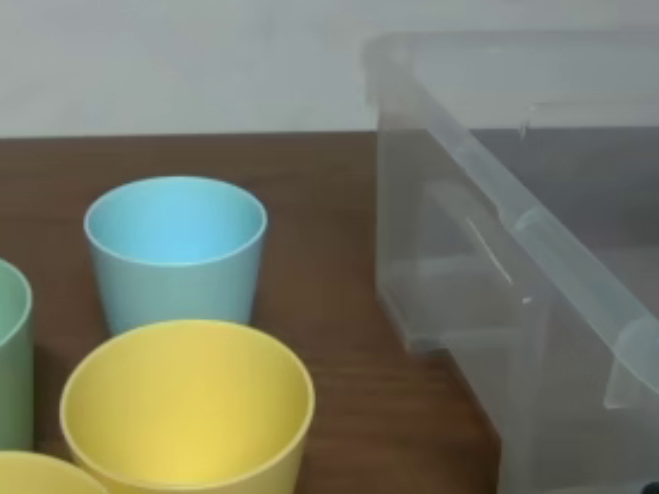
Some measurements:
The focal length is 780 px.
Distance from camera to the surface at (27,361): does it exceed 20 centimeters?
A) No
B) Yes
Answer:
B)
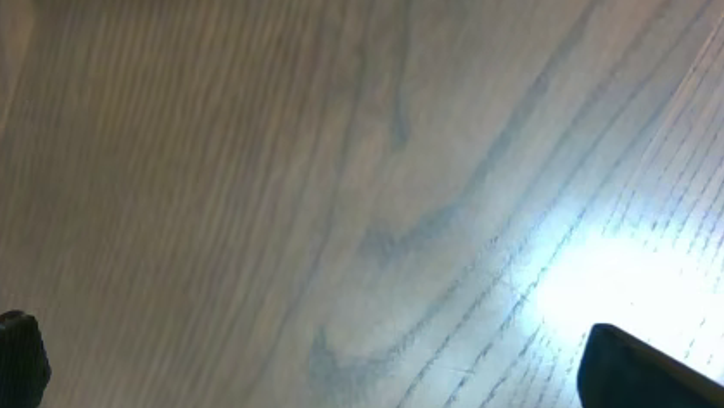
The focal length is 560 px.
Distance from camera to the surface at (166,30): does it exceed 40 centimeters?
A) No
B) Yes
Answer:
A)
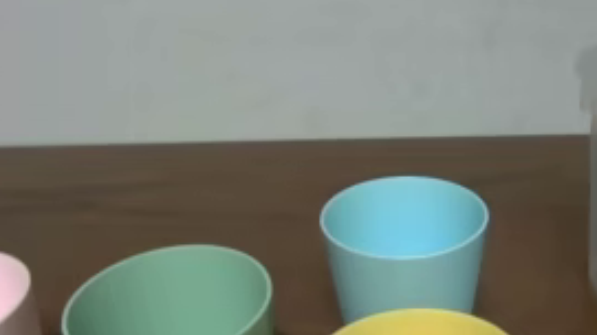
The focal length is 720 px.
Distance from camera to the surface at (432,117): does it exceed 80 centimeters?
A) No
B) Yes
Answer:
A)
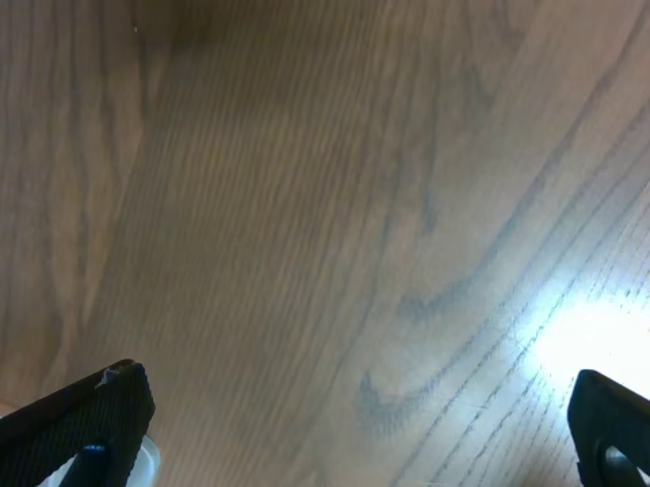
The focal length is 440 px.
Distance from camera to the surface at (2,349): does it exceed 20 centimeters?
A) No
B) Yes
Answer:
B)
